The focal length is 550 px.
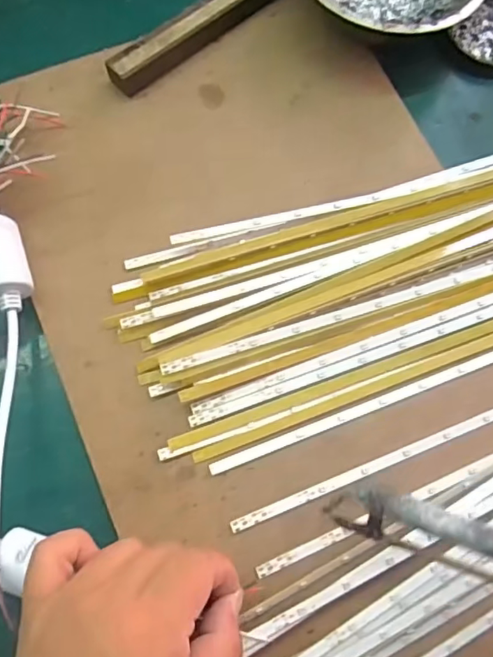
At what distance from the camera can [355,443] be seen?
0.297 m

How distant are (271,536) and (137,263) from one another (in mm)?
172

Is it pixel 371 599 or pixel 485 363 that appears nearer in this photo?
pixel 371 599

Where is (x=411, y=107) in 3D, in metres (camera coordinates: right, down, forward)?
(0.110, -0.147, 0.365)

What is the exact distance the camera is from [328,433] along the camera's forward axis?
0.983ft

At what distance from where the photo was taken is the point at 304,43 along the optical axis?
0.372 m

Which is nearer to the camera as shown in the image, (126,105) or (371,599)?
(371,599)

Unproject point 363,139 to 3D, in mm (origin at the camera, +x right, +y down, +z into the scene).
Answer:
(75, -121, 352)

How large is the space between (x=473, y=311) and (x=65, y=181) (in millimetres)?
255

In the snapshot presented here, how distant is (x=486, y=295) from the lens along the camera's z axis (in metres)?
0.316

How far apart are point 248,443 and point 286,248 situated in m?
0.115

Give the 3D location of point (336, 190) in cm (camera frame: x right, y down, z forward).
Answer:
(5.6, -8.5, 33.9)

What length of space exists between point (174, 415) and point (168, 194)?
0.136 meters

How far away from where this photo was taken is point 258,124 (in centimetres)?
35.6

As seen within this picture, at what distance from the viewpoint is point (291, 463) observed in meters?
0.294

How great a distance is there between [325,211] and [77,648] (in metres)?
0.254

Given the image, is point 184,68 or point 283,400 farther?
point 184,68

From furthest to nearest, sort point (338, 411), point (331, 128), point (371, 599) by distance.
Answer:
point (331, 128) → point (338, 411) → point (371, 599)

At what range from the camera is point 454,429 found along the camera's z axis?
0.980 feet

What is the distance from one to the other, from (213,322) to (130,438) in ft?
0.253

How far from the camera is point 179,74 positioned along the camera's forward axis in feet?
1.194

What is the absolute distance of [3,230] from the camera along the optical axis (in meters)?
0.313

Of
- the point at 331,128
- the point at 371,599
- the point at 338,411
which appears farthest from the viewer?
the point at 331,128
